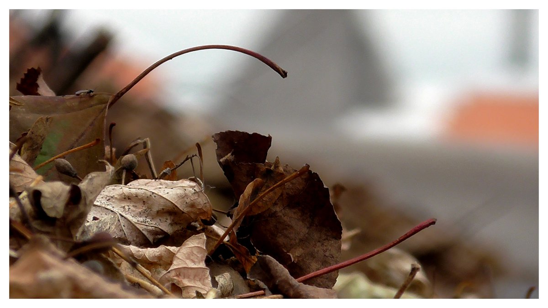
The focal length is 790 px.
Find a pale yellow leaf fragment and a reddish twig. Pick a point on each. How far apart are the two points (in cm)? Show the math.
Pale yellow leaf fragment: at (189, 269), depth: about 32.5 cm
Reddish twig: at (359, 258), depth: about 31.9 cm
Difference in the image plane: about 7.0 cm
Depth difference = 32.5 - 31.9 = 0.6 cm
Total distance = sqrt(difference in the image plane^2 + depth difference^2) = sqrt(7.0^2 + 0.6^2) = 7.0 cm
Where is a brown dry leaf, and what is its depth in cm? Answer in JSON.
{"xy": [289, 214], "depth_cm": 35.3}
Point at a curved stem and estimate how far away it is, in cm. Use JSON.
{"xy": [191, 49], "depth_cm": 35.8}
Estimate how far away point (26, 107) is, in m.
0.380
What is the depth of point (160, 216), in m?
0.346
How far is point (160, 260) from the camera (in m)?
0.331
